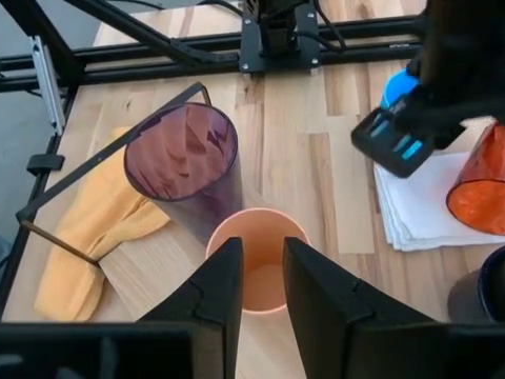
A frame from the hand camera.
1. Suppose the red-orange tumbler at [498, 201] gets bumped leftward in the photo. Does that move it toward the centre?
yes
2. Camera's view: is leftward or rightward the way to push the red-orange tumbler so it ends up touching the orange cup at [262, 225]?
leftward
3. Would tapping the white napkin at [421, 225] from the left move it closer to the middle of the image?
no
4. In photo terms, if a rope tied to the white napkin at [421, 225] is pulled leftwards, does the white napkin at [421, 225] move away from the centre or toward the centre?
toward the centre
